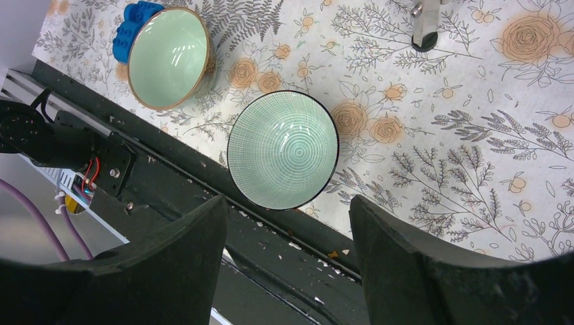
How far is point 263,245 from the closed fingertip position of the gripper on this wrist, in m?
0.198

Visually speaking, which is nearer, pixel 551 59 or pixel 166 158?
pixel 551 59

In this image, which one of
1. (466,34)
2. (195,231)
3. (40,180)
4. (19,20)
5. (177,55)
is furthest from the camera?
(19,20)

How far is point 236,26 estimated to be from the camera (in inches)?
14.74

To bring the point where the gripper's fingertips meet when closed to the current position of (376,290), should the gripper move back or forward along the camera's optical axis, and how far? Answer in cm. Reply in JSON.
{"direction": "back", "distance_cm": 4.5}

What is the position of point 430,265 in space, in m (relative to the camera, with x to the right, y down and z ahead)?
(0.032, 0.022, 0.065)

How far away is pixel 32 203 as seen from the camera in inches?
19.69

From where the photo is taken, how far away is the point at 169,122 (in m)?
0.403

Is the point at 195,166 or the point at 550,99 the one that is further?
the point at 195,166

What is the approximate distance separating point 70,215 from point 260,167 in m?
0.368

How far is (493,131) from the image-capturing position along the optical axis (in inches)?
10.15

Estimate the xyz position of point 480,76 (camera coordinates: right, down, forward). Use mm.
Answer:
(175, -82, 266)

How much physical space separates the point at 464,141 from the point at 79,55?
23.24 inches

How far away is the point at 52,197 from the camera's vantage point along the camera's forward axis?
1.594 ft

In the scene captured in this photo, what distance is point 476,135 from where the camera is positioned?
26.3 cm

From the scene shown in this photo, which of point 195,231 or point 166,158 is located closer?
point 195,231

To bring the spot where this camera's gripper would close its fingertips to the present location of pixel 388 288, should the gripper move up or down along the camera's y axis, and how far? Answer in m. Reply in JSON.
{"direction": "down", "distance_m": 0.021}

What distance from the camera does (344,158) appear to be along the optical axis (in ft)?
1.005

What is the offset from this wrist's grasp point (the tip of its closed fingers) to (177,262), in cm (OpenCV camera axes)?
(-3.2, 1.0, -6.5)

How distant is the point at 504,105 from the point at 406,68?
93 millimetres

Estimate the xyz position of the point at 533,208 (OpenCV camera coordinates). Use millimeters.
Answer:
(204, 35, 242)

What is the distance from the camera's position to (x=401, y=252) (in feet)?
0.265

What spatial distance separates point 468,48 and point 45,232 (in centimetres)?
64.2

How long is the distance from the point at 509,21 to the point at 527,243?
0.643ft

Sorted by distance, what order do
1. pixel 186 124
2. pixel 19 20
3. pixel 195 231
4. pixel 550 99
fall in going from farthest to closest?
pixel 19 20
pixel 186 124
pixel 550 99
pixel 195 231

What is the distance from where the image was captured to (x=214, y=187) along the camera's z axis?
37.0 centimetres

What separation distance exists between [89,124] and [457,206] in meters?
0.526
